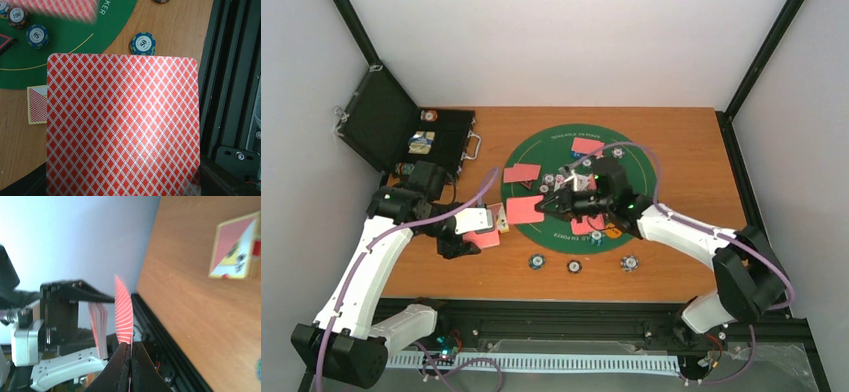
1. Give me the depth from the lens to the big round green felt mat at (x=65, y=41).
0.287 metres.
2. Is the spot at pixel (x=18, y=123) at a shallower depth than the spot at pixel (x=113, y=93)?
No.
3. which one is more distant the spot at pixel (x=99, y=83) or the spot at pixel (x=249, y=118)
The spot at pixel (x=249, y=118).
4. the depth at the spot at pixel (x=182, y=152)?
0.066 metres.
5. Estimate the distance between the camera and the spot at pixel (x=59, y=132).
0.061 metres.
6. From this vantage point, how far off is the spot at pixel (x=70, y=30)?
0.287 metres.
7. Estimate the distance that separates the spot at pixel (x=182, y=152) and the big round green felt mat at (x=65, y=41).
0.289 metres.
